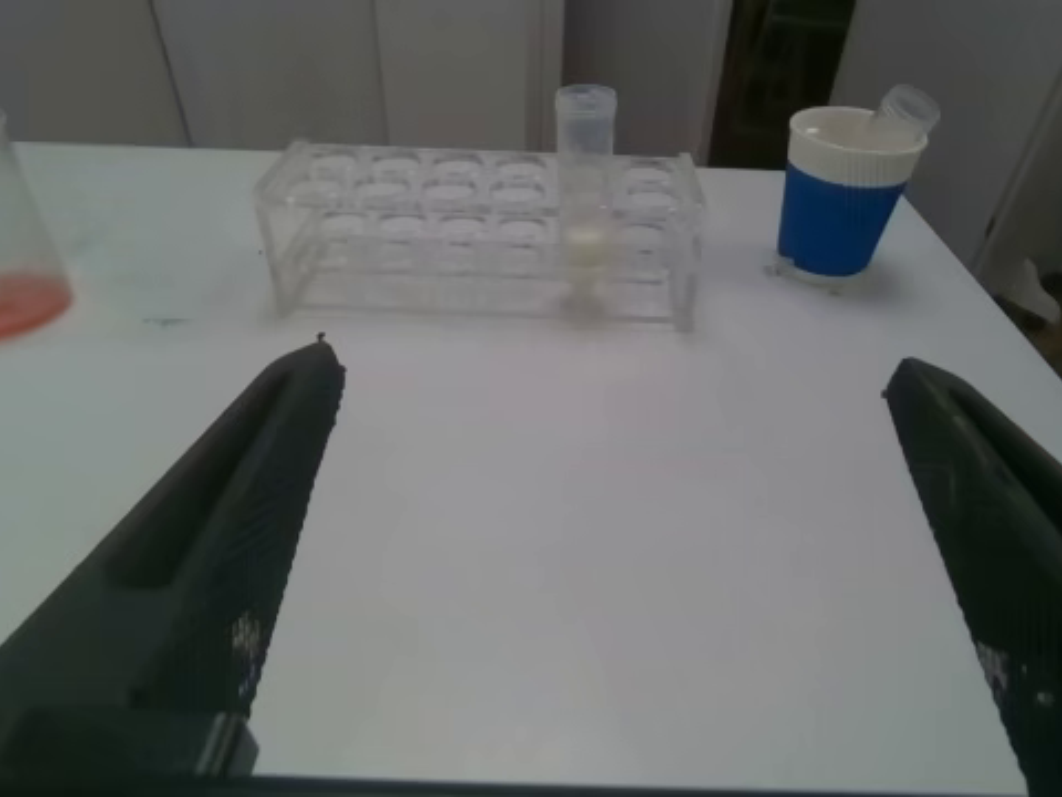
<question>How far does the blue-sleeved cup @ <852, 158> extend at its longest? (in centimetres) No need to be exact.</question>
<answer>about 10 centimetres</answer>
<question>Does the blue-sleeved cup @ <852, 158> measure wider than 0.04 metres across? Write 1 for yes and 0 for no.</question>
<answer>1</answer>
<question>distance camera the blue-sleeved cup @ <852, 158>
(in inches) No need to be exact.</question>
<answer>about 16 inches</answer>
